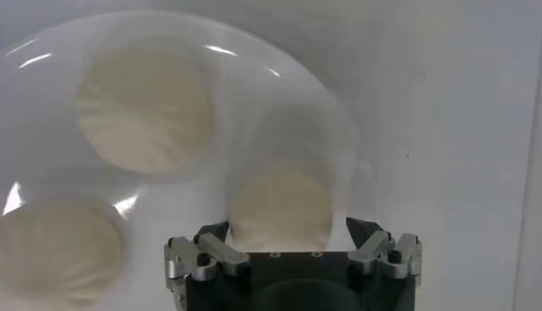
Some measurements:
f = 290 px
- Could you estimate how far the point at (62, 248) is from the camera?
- about 18.2 centimetres
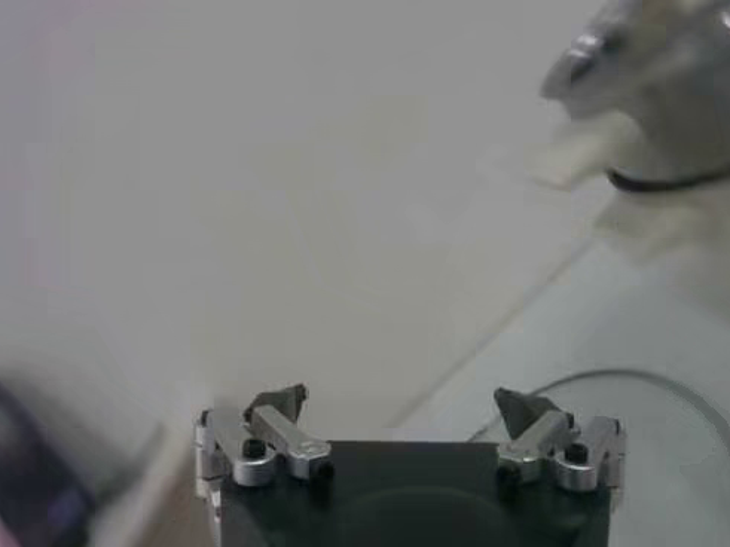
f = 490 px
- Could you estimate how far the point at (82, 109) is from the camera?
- about 58.5 centimetres
